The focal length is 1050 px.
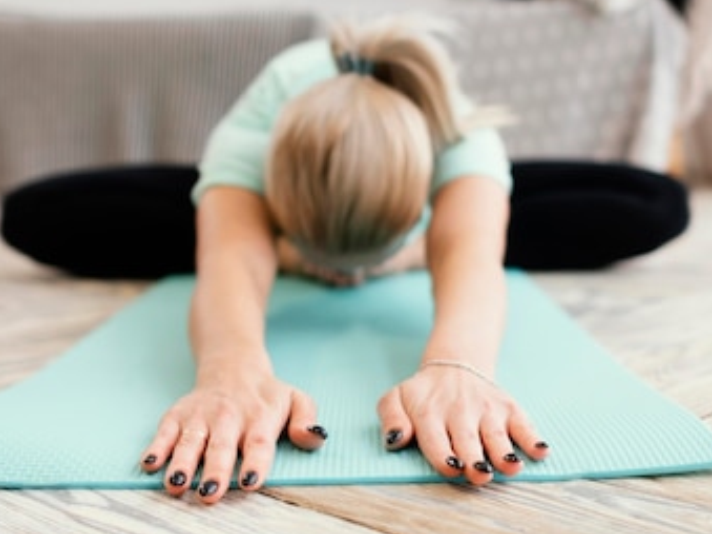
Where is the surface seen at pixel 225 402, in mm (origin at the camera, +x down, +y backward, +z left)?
(107, -833, 103)

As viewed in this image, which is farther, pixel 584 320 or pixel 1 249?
pixel 1 249

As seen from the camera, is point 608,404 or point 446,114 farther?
point 446,114

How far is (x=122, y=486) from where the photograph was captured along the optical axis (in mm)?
753

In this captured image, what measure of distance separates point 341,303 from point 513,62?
1256 mm

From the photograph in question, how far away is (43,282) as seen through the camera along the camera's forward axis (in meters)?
1.78

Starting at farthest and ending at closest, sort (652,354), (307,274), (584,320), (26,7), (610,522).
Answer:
(26,7), (307,274), (584,320), (652,354), (610,522)

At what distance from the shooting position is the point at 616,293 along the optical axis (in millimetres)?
1557

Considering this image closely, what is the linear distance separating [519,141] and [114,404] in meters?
1.78

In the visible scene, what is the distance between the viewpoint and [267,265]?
1.15 meters

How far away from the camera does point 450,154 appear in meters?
1.21

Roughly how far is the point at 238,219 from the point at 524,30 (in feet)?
5.02

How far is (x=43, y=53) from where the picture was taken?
2.55 metres

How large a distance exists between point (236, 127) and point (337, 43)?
247mm

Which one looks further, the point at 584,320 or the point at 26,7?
the point at 26,7

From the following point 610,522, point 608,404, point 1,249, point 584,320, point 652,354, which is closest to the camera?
point 610,522

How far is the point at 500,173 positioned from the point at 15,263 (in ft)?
3.73

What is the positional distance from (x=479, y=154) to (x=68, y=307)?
68 centimetres

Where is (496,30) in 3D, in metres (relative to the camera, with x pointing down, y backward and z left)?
(-0.57, -2.50, -0.34)

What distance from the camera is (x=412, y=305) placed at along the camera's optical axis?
1.42 meters

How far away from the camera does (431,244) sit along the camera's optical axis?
3.78 ft

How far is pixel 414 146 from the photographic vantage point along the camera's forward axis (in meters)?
1.07

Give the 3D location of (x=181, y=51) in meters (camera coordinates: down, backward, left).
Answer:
(-0.52, -2.52, 0.42)
